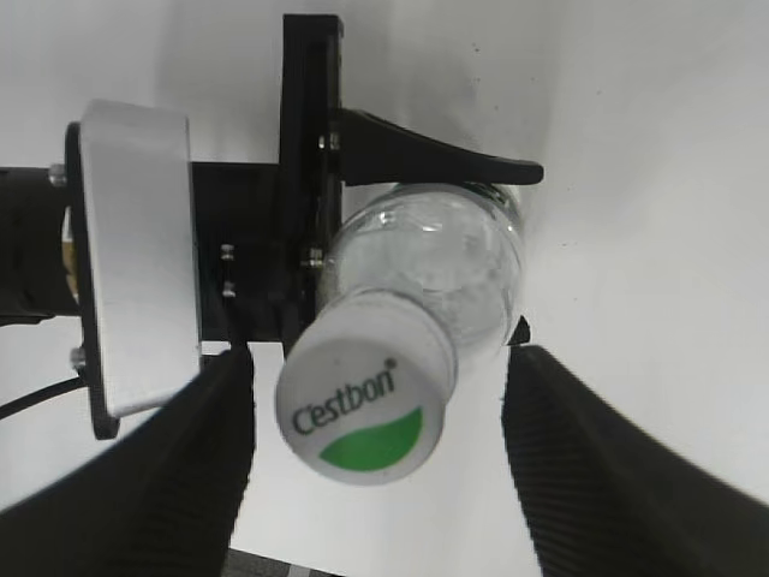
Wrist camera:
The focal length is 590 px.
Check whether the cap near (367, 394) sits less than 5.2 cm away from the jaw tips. yes
